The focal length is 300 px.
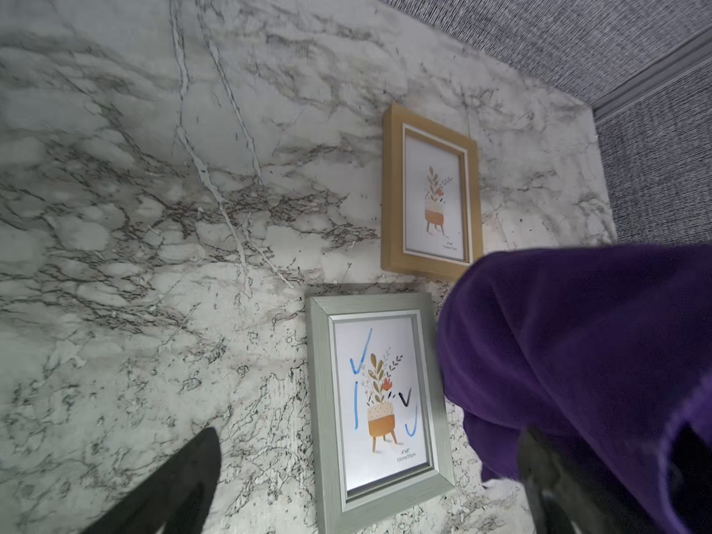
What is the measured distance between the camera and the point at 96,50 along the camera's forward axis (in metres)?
0.239

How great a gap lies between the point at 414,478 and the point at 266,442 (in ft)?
0.497

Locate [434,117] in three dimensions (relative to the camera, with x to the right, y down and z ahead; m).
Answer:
(0.104, -0.185, 0.397)

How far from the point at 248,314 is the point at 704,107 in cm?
78.4

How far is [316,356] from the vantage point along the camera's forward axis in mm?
266

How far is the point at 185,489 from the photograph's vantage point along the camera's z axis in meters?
0.077

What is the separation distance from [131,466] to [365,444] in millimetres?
186

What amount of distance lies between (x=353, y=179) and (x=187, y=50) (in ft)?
0.601

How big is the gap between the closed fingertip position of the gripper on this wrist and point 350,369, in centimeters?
19.3

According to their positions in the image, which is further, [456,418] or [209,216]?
[456,418]

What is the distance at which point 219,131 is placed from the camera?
0.892 feet

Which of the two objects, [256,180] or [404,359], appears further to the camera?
[404,359]

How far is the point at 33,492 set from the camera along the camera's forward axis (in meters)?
0.191

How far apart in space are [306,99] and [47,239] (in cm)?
24.3

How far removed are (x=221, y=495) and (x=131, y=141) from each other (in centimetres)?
27.1

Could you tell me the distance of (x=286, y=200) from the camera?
292 mm

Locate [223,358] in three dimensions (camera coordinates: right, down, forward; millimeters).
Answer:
(-109, 72, 249)

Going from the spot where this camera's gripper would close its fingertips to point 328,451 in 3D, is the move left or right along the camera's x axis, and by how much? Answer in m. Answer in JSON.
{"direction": "left", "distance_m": 0.025}

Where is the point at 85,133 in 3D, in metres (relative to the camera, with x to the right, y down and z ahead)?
(-0.204, -0.094, 0.229)

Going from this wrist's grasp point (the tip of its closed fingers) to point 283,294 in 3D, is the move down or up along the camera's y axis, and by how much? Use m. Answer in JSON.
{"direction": "up", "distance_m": 0.027}

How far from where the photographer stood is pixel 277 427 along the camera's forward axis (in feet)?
0.853

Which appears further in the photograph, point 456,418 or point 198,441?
point 456,418

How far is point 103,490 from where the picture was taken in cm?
20.5

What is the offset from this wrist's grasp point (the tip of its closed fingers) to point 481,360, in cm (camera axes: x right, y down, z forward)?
(8.0, 0.6, 9.8)

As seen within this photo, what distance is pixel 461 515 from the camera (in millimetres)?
334

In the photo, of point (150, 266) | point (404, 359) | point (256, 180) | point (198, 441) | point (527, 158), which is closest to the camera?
point (198, 441)

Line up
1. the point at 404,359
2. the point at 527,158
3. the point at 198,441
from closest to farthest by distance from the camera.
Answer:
1. the point at 198,441
2. the point at 404,359
3. the point at 527,158
